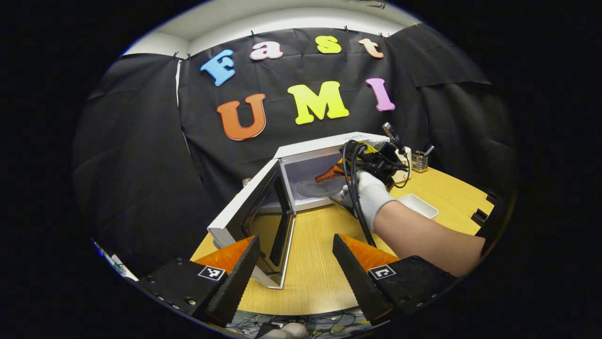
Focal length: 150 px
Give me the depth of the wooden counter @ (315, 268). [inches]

From where the picture was taken, the wooden counter @ (315, 268) is about 10.9in away.

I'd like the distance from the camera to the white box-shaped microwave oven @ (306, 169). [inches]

The camera is separated from the white box-shaped microwave oven @ (306, 169) by 26.2in.

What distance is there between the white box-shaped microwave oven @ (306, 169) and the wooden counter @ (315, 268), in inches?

The white box-shaped microwave oven @ (306, 169) and the wooden counter @ (315, 268) sit about 18.4in from each other.

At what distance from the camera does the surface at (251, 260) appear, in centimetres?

The surface at (251, 260) appears at a camera distance of 11.2cm.

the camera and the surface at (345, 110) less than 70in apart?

yep

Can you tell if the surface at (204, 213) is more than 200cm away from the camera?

nope

